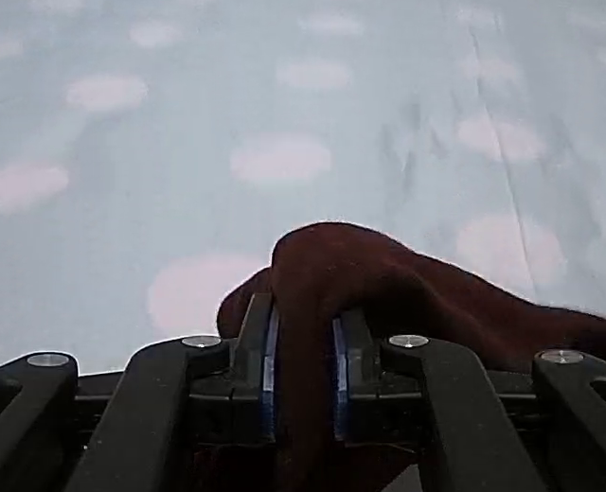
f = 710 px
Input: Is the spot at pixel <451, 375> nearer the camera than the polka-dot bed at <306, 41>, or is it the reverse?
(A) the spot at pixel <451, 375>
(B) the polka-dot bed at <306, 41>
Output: (A)
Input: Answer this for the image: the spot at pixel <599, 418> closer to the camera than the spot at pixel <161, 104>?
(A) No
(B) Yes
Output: (B)
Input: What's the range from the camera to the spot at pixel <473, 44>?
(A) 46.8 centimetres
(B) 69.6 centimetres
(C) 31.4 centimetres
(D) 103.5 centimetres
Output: (B)
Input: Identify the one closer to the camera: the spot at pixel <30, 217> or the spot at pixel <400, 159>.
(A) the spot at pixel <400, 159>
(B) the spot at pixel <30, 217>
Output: (B)
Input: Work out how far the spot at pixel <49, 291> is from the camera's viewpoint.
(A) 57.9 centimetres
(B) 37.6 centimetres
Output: (B)
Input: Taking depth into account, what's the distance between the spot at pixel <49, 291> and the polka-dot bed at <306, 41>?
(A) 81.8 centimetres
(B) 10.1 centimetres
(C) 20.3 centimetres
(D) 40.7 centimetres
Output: (D)
